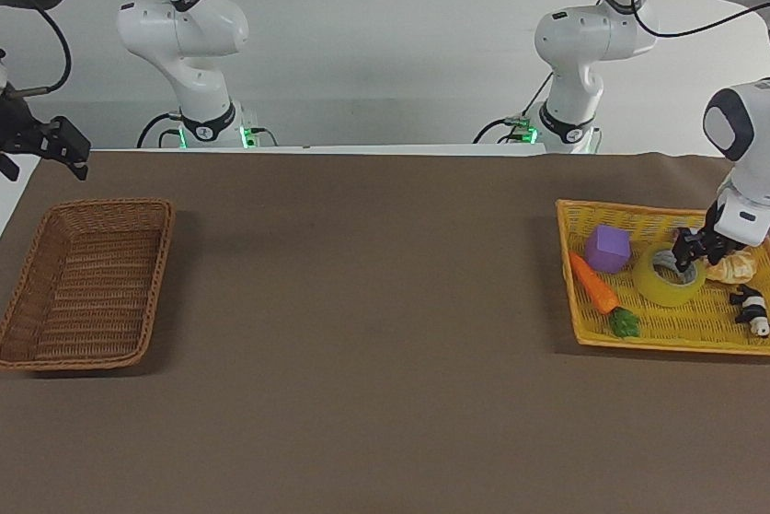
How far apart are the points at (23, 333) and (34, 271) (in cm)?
11.6
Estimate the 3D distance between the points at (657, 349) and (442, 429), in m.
0.39
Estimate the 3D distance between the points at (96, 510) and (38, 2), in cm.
66.6
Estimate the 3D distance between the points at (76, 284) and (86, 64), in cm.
103.8
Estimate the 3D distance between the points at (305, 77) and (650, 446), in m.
1.44
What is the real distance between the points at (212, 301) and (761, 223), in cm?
88.6
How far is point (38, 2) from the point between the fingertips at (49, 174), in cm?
27.1
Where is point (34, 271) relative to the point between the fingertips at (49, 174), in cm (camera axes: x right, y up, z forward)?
-16.3, -13.2, 23.3
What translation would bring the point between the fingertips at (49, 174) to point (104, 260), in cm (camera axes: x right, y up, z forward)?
-7.1, -11.2, 29.4
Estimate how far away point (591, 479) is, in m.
0.85
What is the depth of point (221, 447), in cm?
86.9
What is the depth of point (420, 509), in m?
0.82
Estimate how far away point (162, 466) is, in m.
0.85
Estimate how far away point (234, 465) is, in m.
0.85
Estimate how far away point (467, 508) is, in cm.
82.3
